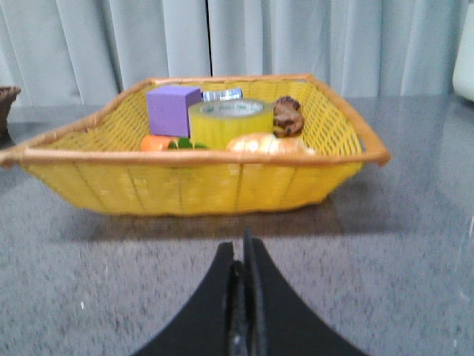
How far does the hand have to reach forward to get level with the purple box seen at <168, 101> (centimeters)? 40.7
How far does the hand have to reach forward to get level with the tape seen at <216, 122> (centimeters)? 32.3
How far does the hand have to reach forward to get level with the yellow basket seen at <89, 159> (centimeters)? 15.1
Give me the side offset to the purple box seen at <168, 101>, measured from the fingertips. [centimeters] 9.8 to the left
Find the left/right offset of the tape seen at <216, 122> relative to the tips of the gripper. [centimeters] 2.7 to the left
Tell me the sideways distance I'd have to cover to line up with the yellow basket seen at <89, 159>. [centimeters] 10.8 to the left
